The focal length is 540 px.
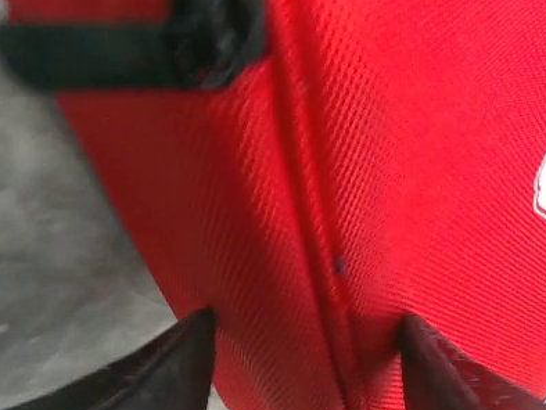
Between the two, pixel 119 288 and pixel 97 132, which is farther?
pixel 119 288

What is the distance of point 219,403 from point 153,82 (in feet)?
0.558

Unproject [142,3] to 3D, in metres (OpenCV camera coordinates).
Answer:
(-0.023, -0.035, 0.101)

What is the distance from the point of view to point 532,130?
148 millimetres

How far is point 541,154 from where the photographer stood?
15.3cm

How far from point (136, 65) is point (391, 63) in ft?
0.162

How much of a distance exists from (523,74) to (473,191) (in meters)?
0.033

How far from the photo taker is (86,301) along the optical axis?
0.174 metres

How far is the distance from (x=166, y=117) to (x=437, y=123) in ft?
0.205

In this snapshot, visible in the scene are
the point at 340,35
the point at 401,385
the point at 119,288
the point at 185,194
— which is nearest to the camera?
the point at 340,35

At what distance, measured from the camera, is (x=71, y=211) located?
0.162m

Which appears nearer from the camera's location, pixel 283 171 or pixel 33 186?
pixel 283 171

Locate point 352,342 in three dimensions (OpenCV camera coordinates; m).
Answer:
(0.019, 0.032, 0.125)

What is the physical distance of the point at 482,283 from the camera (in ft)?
0.510

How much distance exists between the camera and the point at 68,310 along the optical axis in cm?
17.2

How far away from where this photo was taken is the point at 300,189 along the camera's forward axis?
0.348 ft

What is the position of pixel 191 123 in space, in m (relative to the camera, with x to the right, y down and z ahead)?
(-0.015, -0.015, 0.105)

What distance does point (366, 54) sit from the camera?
0.106m

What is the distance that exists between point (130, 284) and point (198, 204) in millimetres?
76

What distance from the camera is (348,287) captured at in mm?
118

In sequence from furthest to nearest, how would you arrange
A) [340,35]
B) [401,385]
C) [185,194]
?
[401,385] > [185,194] > [340,35]

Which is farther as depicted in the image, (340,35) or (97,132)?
(97,132)

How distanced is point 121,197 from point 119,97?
43mm
